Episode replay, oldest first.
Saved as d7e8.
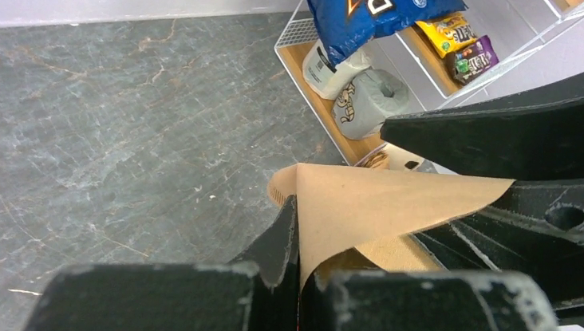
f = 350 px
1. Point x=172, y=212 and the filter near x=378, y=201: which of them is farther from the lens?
point x=172, y=212
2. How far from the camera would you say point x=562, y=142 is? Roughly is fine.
128 millimetres
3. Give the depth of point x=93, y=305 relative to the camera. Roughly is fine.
32 millimetres
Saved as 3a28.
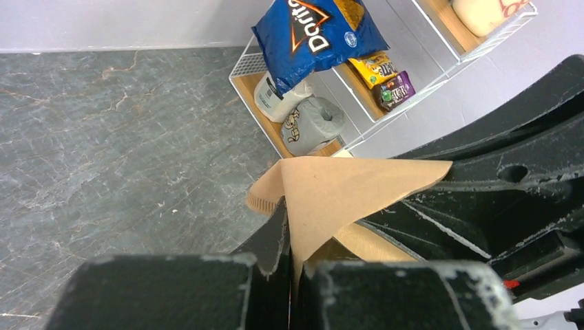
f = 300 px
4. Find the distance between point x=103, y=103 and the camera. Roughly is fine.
530 millimetres
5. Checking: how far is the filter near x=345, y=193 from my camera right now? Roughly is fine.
115 millimetres
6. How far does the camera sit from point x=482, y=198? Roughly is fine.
129 millimetres
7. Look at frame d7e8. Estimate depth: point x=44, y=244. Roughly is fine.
428 millimetres
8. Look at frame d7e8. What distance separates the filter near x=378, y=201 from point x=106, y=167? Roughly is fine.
475 millimetres
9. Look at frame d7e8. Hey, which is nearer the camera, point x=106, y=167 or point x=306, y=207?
point x=306, y=207
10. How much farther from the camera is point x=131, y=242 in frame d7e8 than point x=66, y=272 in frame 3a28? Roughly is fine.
71 millimetres
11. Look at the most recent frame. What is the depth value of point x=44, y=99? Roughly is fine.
480 millimetres
